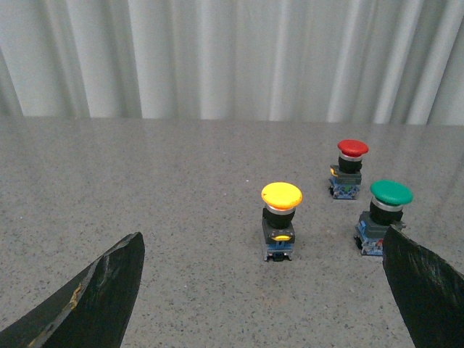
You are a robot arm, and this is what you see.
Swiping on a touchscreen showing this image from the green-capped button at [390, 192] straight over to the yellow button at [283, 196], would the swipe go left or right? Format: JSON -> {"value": "left"}
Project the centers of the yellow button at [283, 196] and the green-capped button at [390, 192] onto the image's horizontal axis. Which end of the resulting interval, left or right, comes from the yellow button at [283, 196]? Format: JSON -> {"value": "left"}
